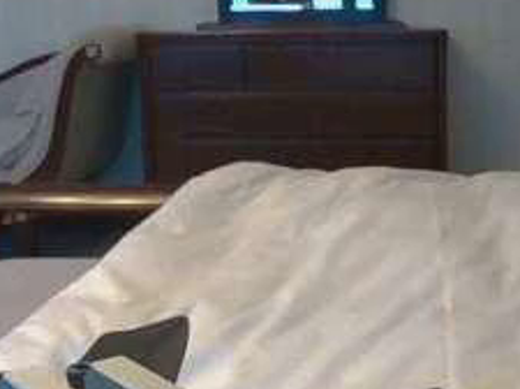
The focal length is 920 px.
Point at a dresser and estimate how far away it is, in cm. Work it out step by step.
Location: (280, 96)
Edges: (143, 109), (445, 91)
Size in pixels = √((445 − 143)² + (109 − 91)²) = 303 px
Real size ≈ 112.5 cm
Distance from the camera = focal length × real size ÷ size in pixels = 920 × 112.5 ÷ 303 = 341.6 cm
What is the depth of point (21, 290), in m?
1.685
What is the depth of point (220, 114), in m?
3.400
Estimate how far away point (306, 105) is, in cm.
337.2
